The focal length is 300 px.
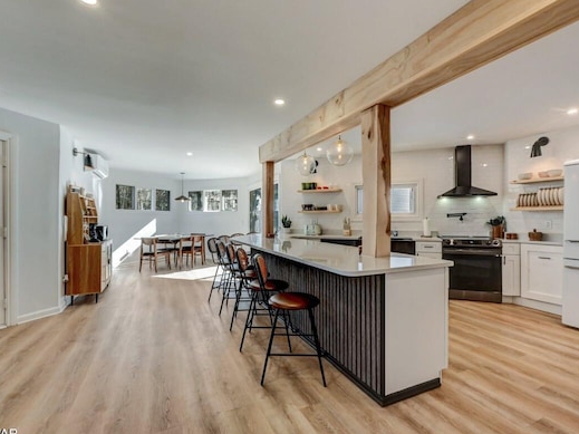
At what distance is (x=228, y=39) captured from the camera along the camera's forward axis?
6.84 ft

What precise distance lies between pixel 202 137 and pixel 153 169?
4.06m

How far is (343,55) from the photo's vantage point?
2269 mm

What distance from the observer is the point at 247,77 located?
264 cm

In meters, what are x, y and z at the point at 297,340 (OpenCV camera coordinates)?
(0.08, 1.26, 3.04)

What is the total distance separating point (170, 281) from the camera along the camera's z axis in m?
5.92

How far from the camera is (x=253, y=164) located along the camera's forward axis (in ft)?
23.1

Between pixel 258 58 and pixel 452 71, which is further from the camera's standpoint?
pixel 258 58

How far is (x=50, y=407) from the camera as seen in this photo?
1941 mm

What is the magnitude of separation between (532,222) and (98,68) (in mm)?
5760

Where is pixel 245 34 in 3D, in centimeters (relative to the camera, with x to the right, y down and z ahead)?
(-29, -123, 202)

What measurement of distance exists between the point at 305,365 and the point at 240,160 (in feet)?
16.0

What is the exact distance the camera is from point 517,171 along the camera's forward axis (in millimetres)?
4596

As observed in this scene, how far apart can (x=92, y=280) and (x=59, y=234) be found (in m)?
0.76

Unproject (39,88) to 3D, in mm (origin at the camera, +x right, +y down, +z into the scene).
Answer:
(-2400, -1232, 2905)

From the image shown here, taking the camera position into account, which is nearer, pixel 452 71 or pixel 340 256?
pixel 452 71

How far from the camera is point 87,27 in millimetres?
1957

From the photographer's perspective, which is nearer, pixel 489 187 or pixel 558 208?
pixel 558 208

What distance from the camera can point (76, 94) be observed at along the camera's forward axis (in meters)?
3.04

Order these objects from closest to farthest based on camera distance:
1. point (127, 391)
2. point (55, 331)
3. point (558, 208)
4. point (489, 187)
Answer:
point (127, 391) < point (55, 331) < point (558, 208) < point (489, 187)

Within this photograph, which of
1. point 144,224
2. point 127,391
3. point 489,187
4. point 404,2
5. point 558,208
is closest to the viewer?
point 404,2

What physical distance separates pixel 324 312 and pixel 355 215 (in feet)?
10.7

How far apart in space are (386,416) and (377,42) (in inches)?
97.4
